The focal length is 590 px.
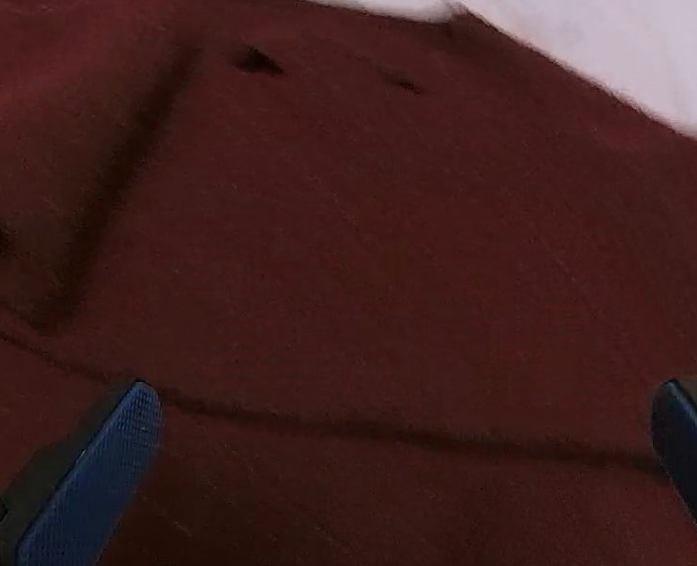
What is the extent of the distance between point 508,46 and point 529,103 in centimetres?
3.4

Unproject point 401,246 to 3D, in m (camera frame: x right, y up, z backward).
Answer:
(0.020, 0.014, -0.220)

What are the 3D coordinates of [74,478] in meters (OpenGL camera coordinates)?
(-0.044, -0.032, -0.083)

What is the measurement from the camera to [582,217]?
22.3 cm

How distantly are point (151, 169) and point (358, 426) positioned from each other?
13.2 centimetres

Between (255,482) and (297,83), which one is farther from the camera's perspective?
(297,83)

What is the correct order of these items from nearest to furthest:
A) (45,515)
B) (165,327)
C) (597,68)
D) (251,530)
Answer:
(45,515), (251,530), (165,327), (597,68)

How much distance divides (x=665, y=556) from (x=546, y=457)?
6.5cm

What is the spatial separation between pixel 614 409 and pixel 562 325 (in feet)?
0.12

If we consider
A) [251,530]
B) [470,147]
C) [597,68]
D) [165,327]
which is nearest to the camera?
[251,530]

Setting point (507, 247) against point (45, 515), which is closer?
point (45, 515)

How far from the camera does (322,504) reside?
0.625 feet

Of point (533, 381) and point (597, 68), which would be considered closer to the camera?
point (533, 381)

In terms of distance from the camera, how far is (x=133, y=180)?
0.23 m

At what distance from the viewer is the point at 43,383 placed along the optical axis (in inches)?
7.86

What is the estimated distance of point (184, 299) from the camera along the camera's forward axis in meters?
0.21

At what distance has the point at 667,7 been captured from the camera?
306 millimetres

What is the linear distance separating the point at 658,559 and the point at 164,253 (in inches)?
8.69

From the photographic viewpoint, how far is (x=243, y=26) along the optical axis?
268 millimetres

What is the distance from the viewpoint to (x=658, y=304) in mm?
209

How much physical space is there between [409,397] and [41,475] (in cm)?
13.9

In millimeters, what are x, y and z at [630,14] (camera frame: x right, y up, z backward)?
(170, 161, -300)

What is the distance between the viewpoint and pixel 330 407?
20.0 cm
